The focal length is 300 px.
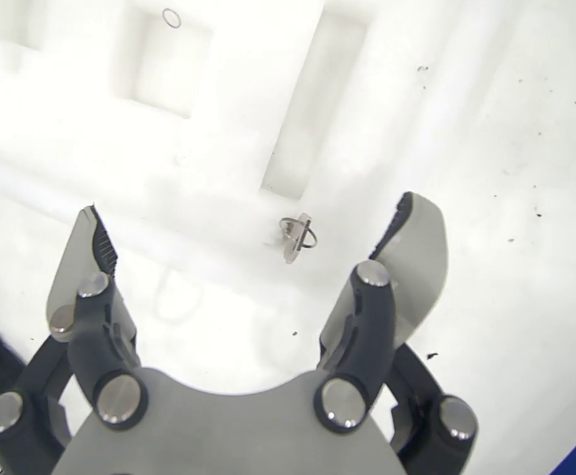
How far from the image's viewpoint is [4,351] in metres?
0.245

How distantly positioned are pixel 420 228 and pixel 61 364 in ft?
0.348

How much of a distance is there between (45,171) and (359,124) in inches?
7.02

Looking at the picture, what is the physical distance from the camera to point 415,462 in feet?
0.238

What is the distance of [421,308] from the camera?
86mm

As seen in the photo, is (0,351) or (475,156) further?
(0,351)

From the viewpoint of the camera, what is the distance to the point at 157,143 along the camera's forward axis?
5.81 inches

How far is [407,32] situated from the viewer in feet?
0.406

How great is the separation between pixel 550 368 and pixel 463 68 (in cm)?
21.4

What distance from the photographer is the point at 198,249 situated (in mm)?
174

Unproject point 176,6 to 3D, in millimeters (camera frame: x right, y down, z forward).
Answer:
(-54, -113, 123)

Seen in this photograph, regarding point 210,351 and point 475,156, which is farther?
point 210,351

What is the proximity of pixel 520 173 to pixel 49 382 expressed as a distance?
235mm

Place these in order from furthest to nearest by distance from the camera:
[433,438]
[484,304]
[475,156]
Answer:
[484,304]
[475,156]
[433,438]

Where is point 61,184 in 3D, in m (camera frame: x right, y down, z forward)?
(-0.133, -0.029, 0.153)

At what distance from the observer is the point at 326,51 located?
0.427 ft

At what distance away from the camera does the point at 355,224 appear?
15.7 centimetres

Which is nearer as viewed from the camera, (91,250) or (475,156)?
(91,250)

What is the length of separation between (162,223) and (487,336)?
0.733ft

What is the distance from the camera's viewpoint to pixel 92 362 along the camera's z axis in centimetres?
6.3

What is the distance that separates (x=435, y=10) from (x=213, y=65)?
0.335ft

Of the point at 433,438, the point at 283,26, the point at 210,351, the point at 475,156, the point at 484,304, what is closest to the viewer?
the point at 433,438

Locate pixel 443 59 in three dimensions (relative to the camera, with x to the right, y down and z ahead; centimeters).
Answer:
(6.8, -7.7, 12.7)
